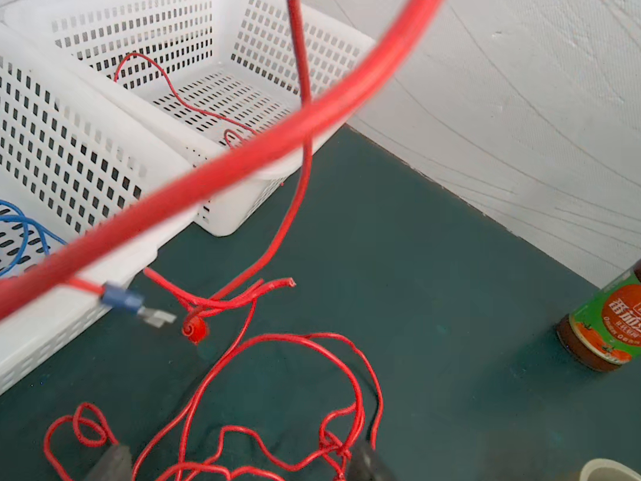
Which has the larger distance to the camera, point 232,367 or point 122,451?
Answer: point 232,367
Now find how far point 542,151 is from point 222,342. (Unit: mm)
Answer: approximately 453 mm
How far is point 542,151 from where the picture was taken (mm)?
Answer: approximately 541 mm
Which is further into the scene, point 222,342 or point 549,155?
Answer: point 549,155
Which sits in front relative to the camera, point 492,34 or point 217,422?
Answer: point 217,422
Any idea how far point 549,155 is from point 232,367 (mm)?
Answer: approximately 459 mm
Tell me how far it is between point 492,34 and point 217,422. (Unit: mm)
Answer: approximately 499 mm
